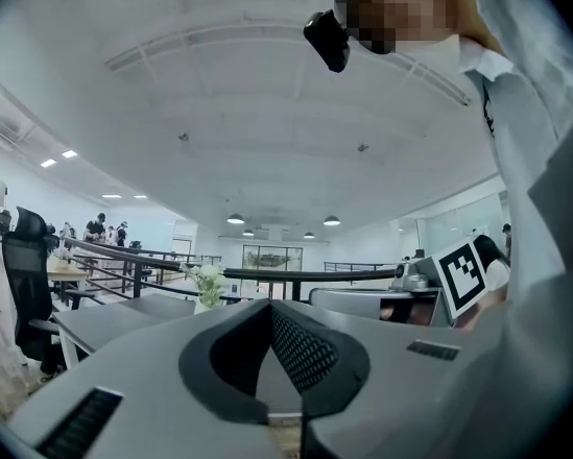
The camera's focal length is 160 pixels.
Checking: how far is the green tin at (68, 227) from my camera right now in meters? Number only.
green tin not found
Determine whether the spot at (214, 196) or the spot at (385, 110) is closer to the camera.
spot at (385, 110)
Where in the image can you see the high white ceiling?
(252, 88)
